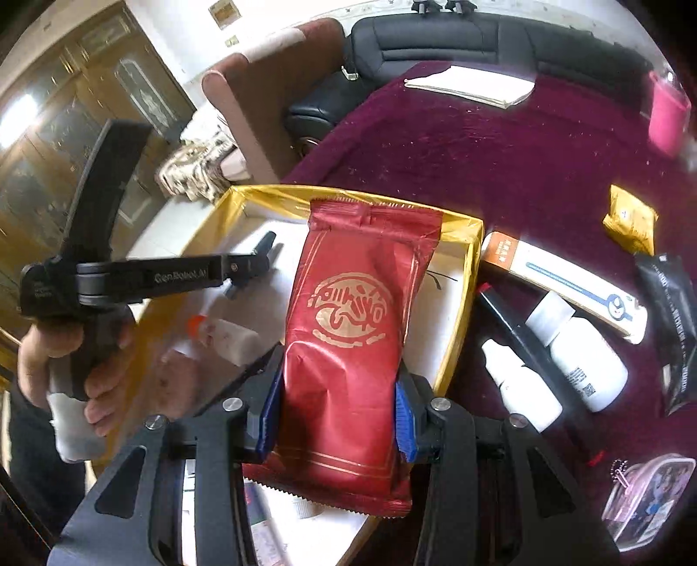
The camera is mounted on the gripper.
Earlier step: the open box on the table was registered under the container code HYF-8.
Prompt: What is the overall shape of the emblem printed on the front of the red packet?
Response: The emblem is roughly round.

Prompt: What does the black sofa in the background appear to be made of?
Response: Leather or imitation leather

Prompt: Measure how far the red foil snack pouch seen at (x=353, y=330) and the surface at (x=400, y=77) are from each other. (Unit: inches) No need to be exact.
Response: Around 20 in.

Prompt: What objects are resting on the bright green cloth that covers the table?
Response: The cloth covering the table is dark purple or maroon, not bright green.

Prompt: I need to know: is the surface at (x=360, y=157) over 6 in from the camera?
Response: Yep.

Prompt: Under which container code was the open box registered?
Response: Container code HYF-8

